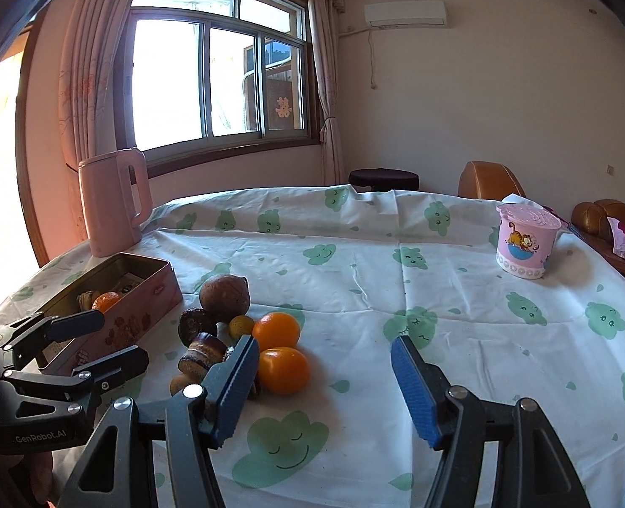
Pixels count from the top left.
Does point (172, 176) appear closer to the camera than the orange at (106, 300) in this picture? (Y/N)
N.
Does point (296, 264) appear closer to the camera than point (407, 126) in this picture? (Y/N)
Y.
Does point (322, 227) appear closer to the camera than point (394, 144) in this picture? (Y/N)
Y.
